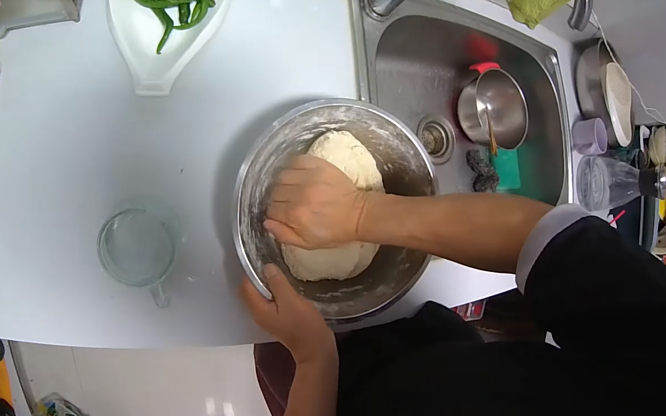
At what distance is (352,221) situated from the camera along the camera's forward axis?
1.240 feet

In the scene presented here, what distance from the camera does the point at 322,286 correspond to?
43.1 cm

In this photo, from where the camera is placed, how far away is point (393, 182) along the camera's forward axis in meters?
0.466

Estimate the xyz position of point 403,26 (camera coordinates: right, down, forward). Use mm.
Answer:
(170, -404, 698)

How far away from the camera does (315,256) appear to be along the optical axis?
404 mm

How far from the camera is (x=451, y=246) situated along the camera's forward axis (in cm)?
32.3

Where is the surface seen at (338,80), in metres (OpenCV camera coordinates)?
(0.011, -0.180, 0.467)

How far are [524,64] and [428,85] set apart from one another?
11.63 inches

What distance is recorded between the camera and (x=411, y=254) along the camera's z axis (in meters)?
0.439

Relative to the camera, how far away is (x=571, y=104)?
74.6 centimetres

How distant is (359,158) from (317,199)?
9.5 centimetres

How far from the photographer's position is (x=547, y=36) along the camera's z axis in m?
0.731

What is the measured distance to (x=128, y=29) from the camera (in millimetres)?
338

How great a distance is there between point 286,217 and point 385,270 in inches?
6.27

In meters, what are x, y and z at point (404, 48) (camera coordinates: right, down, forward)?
(0.173, -0.358, 0.721)

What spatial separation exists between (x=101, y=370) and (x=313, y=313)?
1.234 metres

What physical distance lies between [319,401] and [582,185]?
86.3cm
